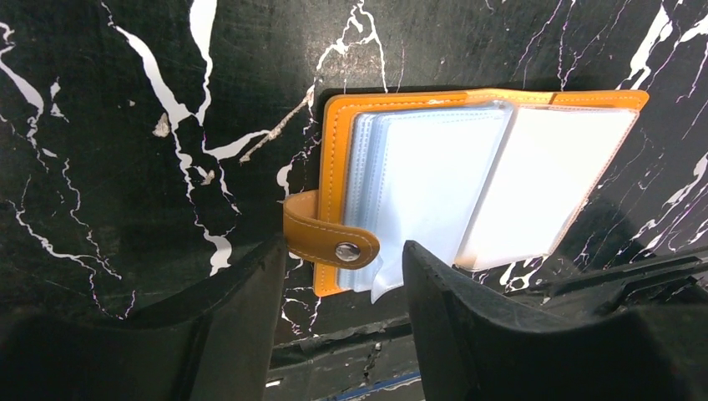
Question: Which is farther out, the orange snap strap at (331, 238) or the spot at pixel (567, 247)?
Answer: the spot at pixel (567, 247)

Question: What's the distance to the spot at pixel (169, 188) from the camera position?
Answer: 12.5 centimetres

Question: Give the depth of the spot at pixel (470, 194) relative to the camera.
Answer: 16.4 centimetres

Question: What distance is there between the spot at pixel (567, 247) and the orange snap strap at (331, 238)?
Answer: 21.6 centimetres

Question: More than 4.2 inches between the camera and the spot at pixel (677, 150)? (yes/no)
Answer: yes

